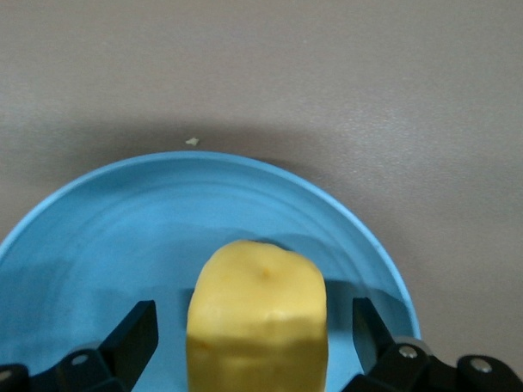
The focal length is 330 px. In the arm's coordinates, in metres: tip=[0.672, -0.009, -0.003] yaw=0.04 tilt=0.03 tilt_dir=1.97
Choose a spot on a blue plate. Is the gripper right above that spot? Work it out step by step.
Blue plate: pixel (111, 237)
Where the gripper would land: (255, 308)
Gap right in the image ≈ -0.067 m
Gap up in the image ≈ 0.038 m
Image right, in the arm's axes = (cos(yaw), sin(yaw)) = (cos(0.04), sin(0.04)) = (0.999, 0.040)
Image up, in the arm's axes = (-sin(yaw), cos(yaw)) = (-0.040, 0.999)
Move = gap right × image right + gap up × image up = -0.067 × (0.999, 0.040) + 0.038 × (-0.040, 0.999) = (-0.068, 0.035) m
Target = tip + move = (0.672, -0.009) + (-0.068, 0.035) = (0.604, 0.026) m
Distance to move = √((-0.068)² + 0.035²) = 0.076 m
Lined up (within 0.02 m)? 0.076 ≥ 0.02, so no
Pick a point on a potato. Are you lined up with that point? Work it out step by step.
Potato: pixel (256, 322)
Where the gripper would land: (255, 308)
Gap right in the image ≈ 0.003 m
Gap up in the image ≈ 0.010 m (measured parallel to the ground, though from here the point appears below the landing spot)
Image right, in the arm's axes = (cos(yaw), sin(yaw)) = (cos(0.04), sin(0.04)) = (0.999, 0.040)
Image up, in the arm's axes = (-sin(yaw), cos(yaw)) = (-0.040, 0.999)
Move = gap right × image right + gap up × image up = 0.003 × (0.999, 0.040) + 0.010 × (-0.040, 0.999) = (0.003, 0.010) m
Target = tip + move = (0.672, -0.009) + (0.003, 0.010) = (0.675, 0.001) m
Distance to move = √(0.003² + 0.010²) = 0.010 m
Lined up (within 0.02 m)? 0.010 < 0.02, so yes
